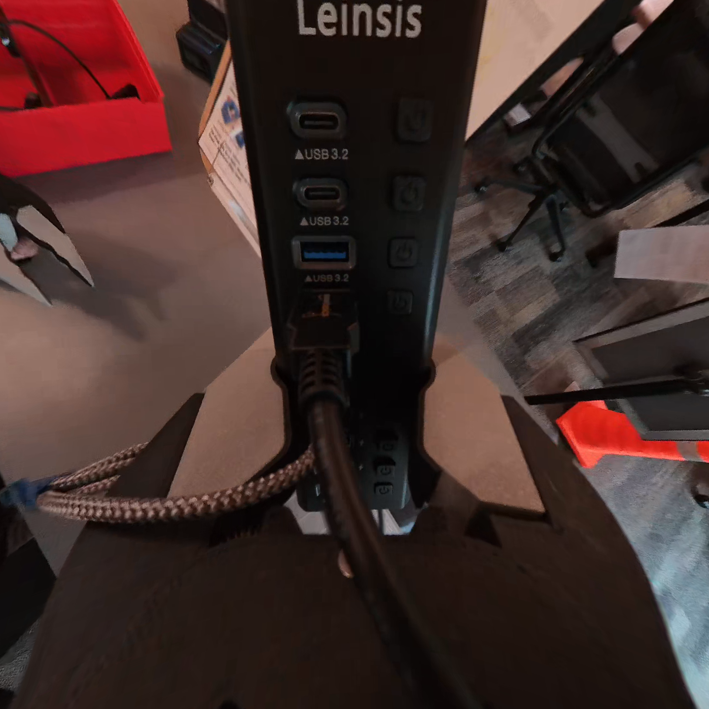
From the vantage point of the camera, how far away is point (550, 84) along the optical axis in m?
2.223

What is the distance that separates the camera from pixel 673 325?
48.8 centimetres

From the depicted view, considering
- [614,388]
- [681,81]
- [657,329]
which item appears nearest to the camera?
[657,329]

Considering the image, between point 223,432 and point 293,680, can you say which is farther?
point 223,432

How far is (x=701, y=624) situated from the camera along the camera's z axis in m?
1.570

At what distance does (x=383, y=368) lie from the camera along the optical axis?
3.65 inches

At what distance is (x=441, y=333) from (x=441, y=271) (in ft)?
1.765

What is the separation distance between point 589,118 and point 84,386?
1903mm

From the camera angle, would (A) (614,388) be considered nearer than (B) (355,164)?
No

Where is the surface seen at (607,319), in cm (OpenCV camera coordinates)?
(159.8, -22.0, 187.8)

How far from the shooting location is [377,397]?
0.320 ft

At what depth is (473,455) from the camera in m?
0.073

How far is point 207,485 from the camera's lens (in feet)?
0.214

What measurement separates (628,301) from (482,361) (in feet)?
6.919

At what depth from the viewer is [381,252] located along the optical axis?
77mm

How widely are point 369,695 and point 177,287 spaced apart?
0.542m

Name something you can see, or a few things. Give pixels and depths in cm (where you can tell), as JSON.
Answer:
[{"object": "long black USB hub", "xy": [353, 192], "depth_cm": 7.0}, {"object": "black plug", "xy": [324, 330], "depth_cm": 7.3}, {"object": "brown braided cable", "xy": [161, 506]}]

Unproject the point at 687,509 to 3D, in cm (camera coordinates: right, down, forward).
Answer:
(193.2, 90.0, 172.9)
